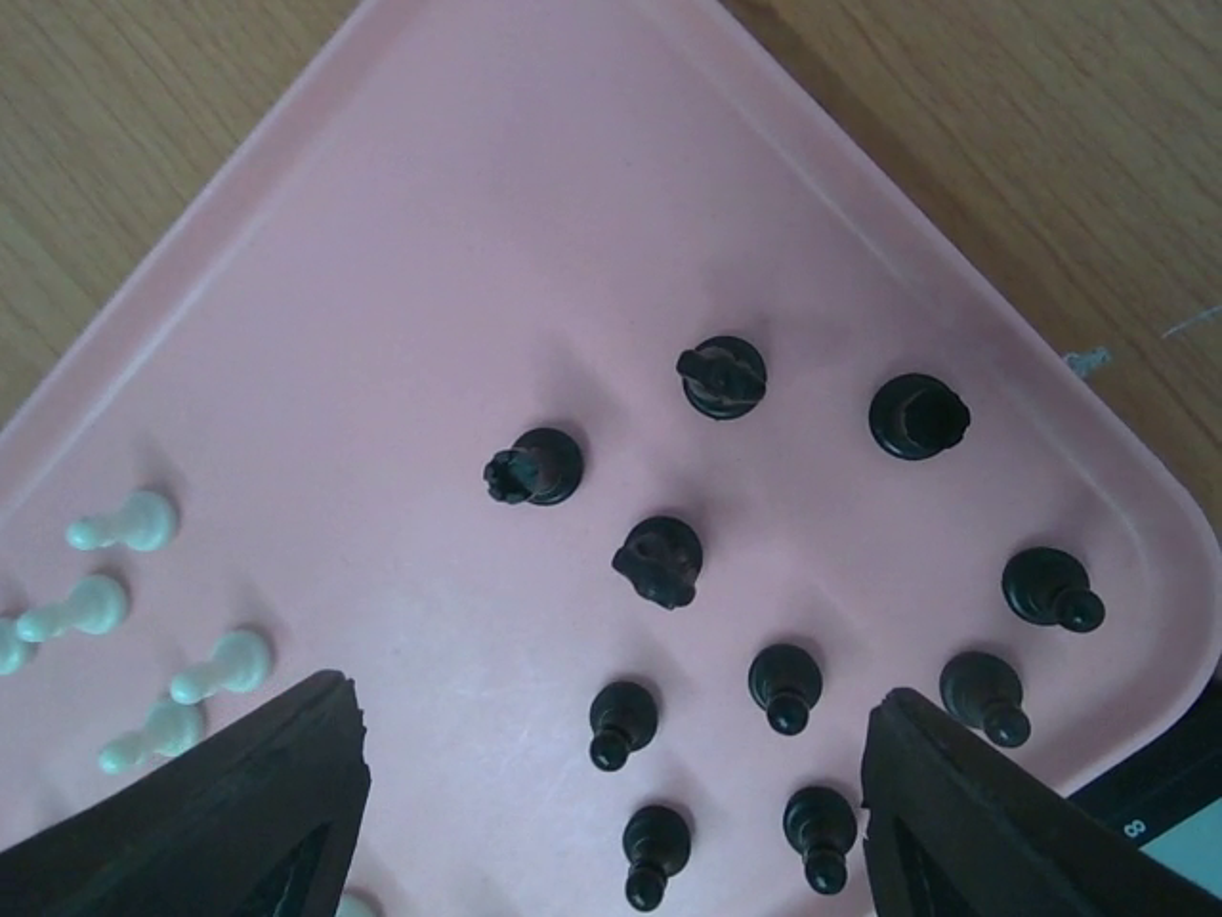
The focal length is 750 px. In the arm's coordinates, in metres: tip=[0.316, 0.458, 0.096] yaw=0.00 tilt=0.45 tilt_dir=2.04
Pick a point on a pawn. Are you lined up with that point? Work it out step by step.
Pawn: pixel (239, 667)
Spot straight below the gripper: (678, 620)
Error right in the image ≈ -0.114 m
Error up in the image ≈ -0.024 m
Image right, in the arm's axes = (cos(yaw), sin(yaw)) = (cos(0.00), sin(0.00)) = (1.000, 0.000)
Image up, in the arm's axes = (-sin(yaw), cos(yaw)) = (0.000, 1.000)
Move = error right * image right + error up * image up = -0.114 * (1.000, 0.000) + (-0.024) * (0.000, 1.000) = (-0.114, -0.024) m
Goal = tip + move = (0.316, 0.458) + (-0.114, -0.024) = (0.202, 0.434) m
Distance to move = sqrt((-0.114)^2 + (-0.024)^2) = 0.116 m
Lined up (within 0.02 m)? 0.116 >= 0.02, so no
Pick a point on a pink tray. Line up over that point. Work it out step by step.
Pink tray: pixel (472, 239)
Spot straight below the gripper: (678, 620)
Error right in the image ≈ -0.052 m
Error up in the image ≈ 0.080 m
Image right, in the arm's axes = (cos(yaw), sin(yaw)) = (cos(0.00), sin(0.00)) = (1.000, 0.000)
Image up, in the arm's axes = (-sin(yaw), cos(yaw)) = (0.000, 1.000)
Move = error right * image right + error up * image up = -0.052 * (1.000, 0.000) + 0.080 * (0.000, 1.000) = (-0.052, 0.080) m
Goal = tip + move = (0.316, 0.458) + (-0.052, 0.080) = (0.264, 0.538) m
Distance to move = sqrt((-0.052)^2 + 0.080^2) = 0.095 m
Lined up to begin with (within 0.02 m)? 0.095 >= 0.02, so no
